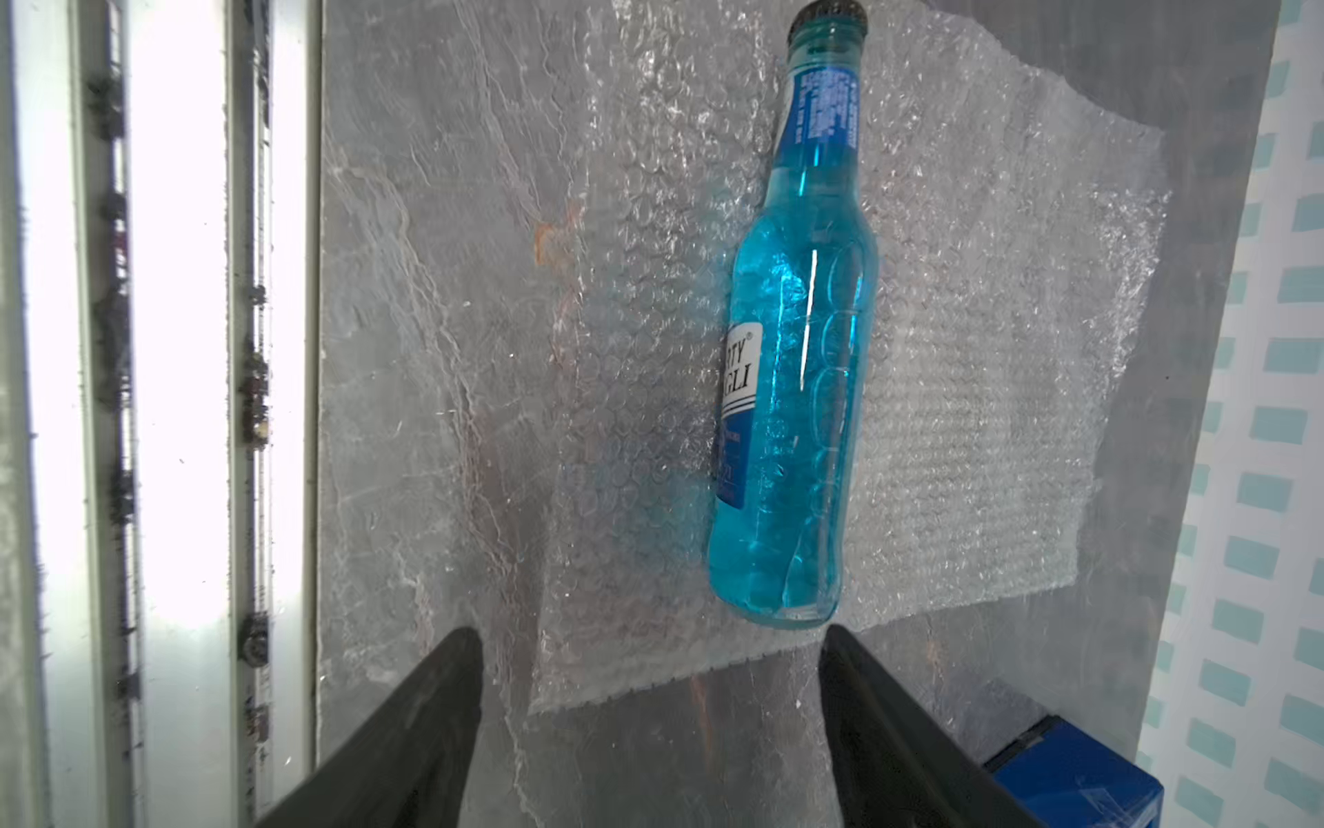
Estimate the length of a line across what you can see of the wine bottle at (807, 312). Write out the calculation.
Physical size ≈ 5.4 cm
Opposite edges: (727, 303), (872, 320)
Size in the image = √((872 − 727)² + (320 − 303)²) = 146 px
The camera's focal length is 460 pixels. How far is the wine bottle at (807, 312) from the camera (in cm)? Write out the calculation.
Depth = focal length × physical size / size in the image = 460 × 5.4 / 146 = 17.0 cm
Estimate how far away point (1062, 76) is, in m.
0.281
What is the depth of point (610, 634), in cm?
19.6
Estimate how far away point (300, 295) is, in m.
0.139
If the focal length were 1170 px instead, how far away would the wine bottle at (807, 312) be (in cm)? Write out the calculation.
Depth = focal length × physical size / size in the image = 1170 × 5.4 / 146 = 43.3 cm
